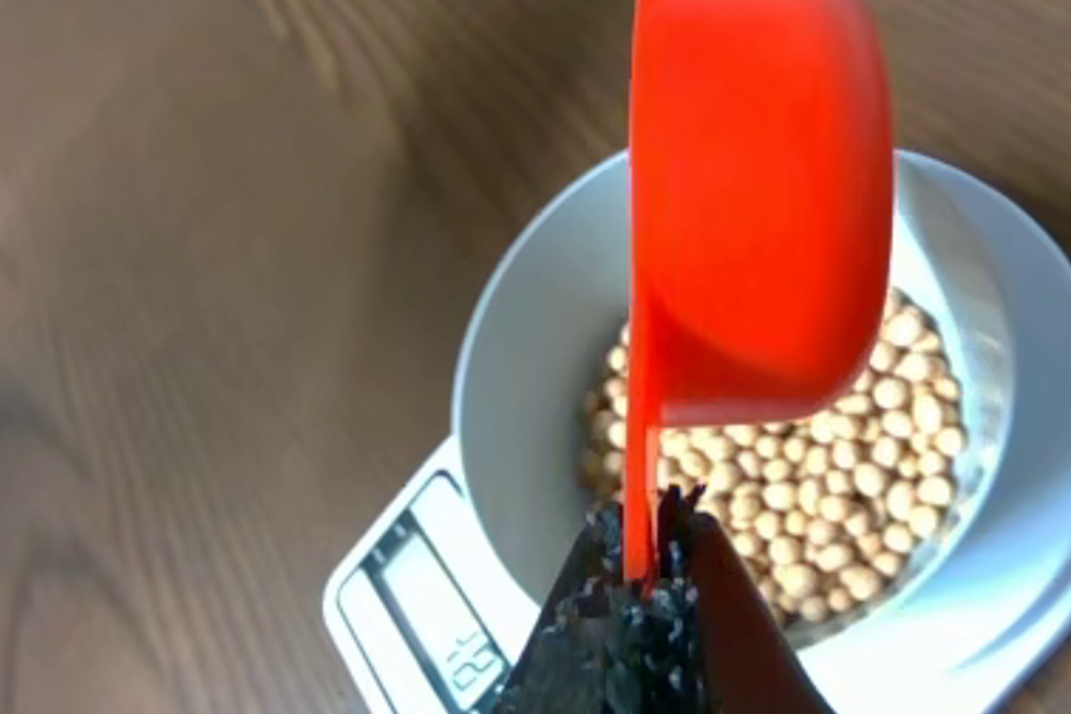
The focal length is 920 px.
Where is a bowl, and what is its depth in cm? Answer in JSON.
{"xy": [548, 318], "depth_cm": 22.9}
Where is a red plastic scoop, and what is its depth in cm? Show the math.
Location: (760, 92)
Opposite edges: (633, 265), (885, 269)
Size in pixels = √((885 − 633)² + (269 − 265)²) = 252 px
True size ≈ 2.8 cm
Depth = focal length × true size ÷ size in pixels = 920 × 2.8 ÷ 252 = 10.2 cm
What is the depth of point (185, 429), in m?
0.362
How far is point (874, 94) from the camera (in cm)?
10.3
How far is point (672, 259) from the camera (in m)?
0.096
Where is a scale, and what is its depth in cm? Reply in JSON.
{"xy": [426, 610], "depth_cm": 26.4}
